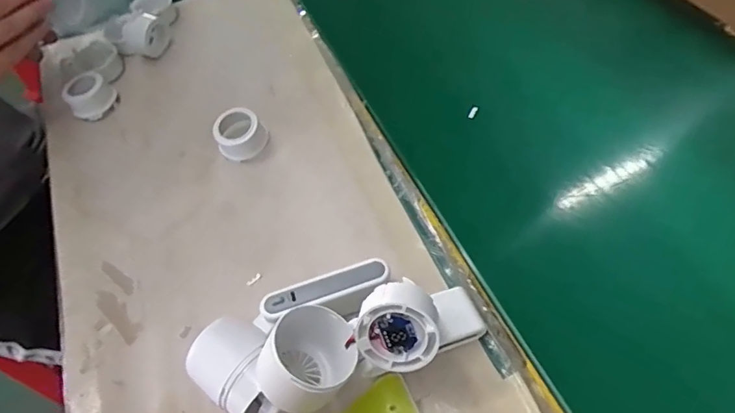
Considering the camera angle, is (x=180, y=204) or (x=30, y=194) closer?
(x=180, y=204)

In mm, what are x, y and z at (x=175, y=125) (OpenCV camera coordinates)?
(-255, -107, 629)

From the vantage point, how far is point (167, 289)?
1.394 ft

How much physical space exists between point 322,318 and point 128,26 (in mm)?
486

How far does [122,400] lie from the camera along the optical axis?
37.6 cm

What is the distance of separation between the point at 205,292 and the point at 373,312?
0.620 ft

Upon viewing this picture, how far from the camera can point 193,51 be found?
0.67m

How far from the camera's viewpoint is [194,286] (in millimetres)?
422

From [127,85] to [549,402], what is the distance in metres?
0.59

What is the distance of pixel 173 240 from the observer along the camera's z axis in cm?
44.5

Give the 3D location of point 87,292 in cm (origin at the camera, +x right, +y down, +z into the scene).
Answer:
(-25.6, 7.9, 43.3)

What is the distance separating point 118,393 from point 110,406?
0.01 meters

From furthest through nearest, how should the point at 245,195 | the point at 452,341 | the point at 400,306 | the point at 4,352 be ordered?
1. the point at 4,352
2. the point at 245,195
3. the point at 452,341
4. the point at 400,306

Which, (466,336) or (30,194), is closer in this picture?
(466,336)

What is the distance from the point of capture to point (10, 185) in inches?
25.16

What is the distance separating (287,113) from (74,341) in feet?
0.97

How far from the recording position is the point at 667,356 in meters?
0.39

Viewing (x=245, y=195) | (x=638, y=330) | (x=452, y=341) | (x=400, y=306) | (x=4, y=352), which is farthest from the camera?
(x=4, y=352)

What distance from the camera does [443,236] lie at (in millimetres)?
430

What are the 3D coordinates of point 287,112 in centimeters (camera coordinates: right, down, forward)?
(-8.8, -10.4, 52.1)

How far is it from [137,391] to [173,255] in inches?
4.66

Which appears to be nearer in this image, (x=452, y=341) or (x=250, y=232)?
(x=452, y=341)

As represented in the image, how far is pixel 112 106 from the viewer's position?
585 mm
